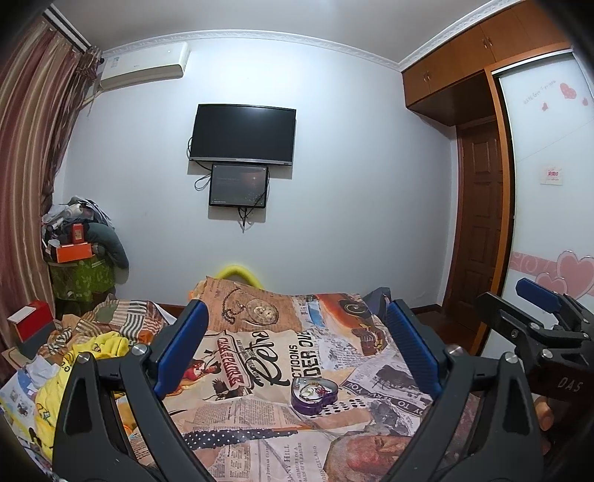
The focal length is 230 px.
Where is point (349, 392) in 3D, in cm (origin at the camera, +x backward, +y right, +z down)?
(-41.8, 11.6, 34.5)

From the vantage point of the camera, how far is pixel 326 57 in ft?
5.002

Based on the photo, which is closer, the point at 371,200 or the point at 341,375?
the point at 341,375

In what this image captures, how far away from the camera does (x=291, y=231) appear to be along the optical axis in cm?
167.9

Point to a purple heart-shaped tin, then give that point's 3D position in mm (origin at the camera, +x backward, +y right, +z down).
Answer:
[314,395], at (-388, 35, 321)

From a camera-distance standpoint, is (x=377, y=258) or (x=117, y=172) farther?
(x=377, y=258)

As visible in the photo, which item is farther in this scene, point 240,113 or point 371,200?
point 371,200

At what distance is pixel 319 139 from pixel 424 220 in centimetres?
123.3

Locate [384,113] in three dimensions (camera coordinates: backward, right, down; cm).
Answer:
(-170.1, 77.0, -112.1)

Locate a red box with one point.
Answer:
(32,324)

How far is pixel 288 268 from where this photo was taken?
1.717 metres

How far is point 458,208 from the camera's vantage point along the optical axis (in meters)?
1.889

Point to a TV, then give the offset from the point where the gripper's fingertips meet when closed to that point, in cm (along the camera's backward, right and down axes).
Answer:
(243, 135), offset (-131.1, -37.3, -75.4)

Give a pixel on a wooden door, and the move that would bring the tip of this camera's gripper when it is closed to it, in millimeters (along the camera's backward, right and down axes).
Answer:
(479, 230), offset (-1492, 1693, -116)

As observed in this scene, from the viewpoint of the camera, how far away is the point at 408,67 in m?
1.544

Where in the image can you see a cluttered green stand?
(80, 274)

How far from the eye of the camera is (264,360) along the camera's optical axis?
0.514 meters

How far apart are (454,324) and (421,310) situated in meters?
0.427

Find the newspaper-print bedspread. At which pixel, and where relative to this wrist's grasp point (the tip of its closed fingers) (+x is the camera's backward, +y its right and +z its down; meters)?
[260, 356], offset (-0.397, -0.095, 0.268)

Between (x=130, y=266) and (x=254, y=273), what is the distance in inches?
40.29

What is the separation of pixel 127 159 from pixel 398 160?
2260mm

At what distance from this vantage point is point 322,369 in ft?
1.622

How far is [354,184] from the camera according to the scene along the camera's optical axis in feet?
5.675
